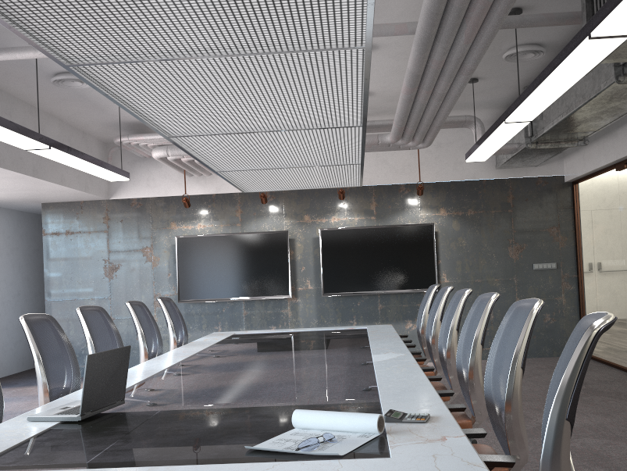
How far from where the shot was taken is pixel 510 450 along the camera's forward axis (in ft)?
9.64

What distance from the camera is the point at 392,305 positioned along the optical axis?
32.0 ft

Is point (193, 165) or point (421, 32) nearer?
point (421, 32)

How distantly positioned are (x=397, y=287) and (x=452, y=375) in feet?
15.9

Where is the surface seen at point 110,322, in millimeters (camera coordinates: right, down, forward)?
(-1603, 692, 5483)

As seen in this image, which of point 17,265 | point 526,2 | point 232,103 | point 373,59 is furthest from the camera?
point 17,265

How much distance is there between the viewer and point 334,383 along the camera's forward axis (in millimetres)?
3592

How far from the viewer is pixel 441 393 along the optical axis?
147 inches

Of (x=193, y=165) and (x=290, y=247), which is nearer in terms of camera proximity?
(x=193, y=165)

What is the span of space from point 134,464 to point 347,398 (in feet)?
3.92

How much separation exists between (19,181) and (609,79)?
6267 millimetres

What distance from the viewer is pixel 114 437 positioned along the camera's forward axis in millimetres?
2609

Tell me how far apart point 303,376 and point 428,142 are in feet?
15.9

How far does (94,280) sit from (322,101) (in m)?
6.97

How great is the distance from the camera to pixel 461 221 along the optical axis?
9.75m

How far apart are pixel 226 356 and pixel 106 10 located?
121 inches

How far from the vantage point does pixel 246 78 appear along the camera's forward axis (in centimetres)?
348

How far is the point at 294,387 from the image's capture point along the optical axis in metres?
3.56

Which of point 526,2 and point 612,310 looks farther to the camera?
point 612,310

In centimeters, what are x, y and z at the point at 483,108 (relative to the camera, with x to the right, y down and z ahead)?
(219, -164, 893)

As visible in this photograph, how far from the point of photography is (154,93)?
3.68 metres

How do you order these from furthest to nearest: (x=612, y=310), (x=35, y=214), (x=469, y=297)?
1. (x=35, y=214)
2. (x=469, y=297)
3. (x=612, y=310)

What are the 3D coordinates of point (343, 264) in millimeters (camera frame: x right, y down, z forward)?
(417, 407, 9702)
